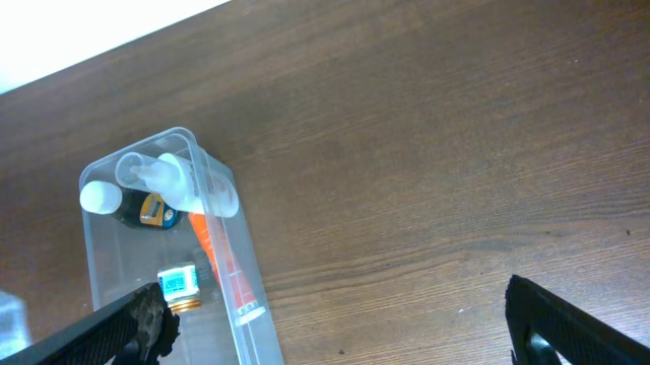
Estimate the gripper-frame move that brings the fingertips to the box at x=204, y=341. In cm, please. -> Left: 13.5 centimeters, down: 24.9 centimeters, forward: 19.0 centimeters.
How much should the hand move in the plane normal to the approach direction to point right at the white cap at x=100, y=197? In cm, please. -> Left: 20.9 centimeters, down: 6.9 centimeters.
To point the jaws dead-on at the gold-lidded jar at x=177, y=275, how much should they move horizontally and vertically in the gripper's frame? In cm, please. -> Left: 15.9 centimeters, down: 17.1 centimeters.
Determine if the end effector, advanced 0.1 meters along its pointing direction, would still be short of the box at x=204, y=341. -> Yes.
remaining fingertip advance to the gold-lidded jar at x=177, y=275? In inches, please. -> 8.3 inches.
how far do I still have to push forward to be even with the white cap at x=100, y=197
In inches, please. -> 7.8 inches.
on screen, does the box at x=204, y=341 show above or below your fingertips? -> Below.
